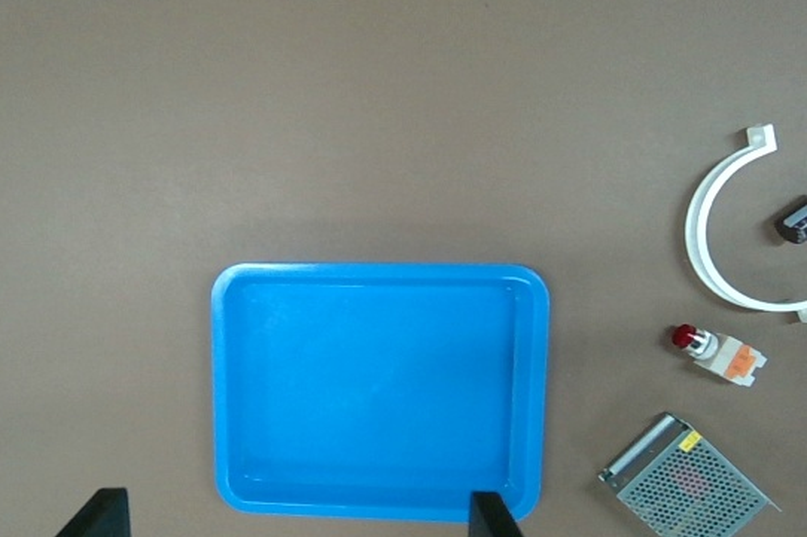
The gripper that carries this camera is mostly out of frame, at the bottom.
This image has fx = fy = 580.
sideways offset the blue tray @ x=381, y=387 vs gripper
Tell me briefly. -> 5.9 cm right.
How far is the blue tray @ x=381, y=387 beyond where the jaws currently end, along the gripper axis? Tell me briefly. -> Looks like 44.0 cm.
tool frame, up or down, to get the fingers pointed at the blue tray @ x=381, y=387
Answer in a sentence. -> The gripper should go down.
